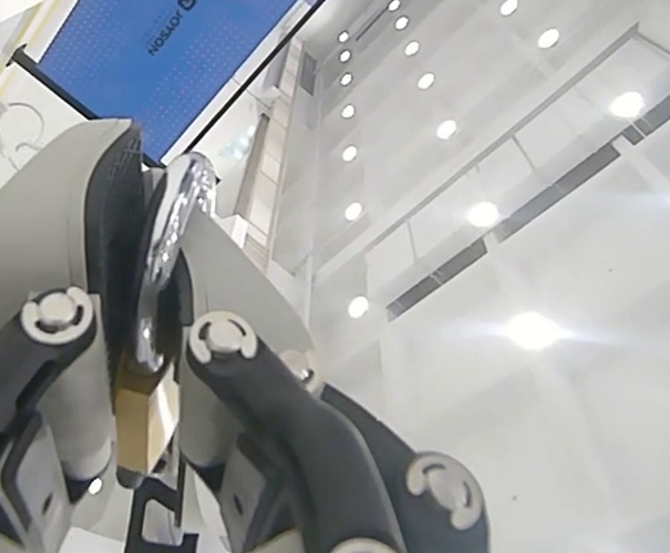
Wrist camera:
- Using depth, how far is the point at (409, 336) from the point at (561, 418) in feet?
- The distance from the point at (409, 336) to the point at (561, 418) is 8.1 feet.
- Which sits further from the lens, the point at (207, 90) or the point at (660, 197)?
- Looking at the point at (660, 197) and the point at (207, 90), the one further back is the point at (660, 197).
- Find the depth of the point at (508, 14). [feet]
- The distance from the camera to the point at (508, 14) is 38.5 feet.
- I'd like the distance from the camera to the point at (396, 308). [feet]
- Seen from the camera, the point at (396, 308) lies at a depth of 35.4 feet.
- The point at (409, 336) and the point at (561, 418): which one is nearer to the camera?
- Comparing the point at (409, 336) and the point at (561, 418), the smaller distance from the camera belongs to the point at (561, 418).
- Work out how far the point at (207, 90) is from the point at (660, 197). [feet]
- A string stretched from the point at (207, 90) to the point at (660, 197) would measure 24.2 feet.
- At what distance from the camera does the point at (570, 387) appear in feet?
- The camera depth at the point at (570, 387) is 28.4 feet.
